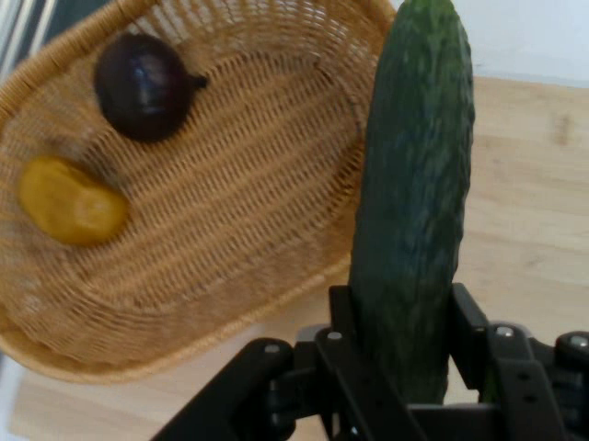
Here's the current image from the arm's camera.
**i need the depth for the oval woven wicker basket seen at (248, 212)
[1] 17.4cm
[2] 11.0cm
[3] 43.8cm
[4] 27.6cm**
[3]

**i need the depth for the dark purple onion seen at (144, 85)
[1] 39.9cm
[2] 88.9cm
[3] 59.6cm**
[1]

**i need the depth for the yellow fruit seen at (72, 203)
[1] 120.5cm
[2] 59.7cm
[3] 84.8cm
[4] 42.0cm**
[4]

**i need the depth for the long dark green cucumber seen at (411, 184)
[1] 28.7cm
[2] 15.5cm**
[2]

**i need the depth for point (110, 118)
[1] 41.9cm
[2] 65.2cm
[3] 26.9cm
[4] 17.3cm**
[1]

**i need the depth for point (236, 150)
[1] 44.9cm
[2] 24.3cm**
[1]

